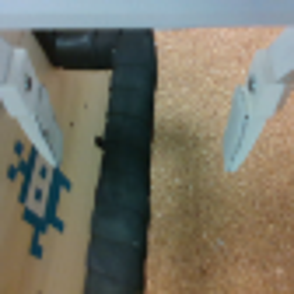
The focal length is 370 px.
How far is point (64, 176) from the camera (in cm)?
26.9
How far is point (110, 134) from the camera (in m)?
0.205
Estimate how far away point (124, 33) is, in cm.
24.4
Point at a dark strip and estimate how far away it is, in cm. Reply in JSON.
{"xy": [124, 166], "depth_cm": 19.4}
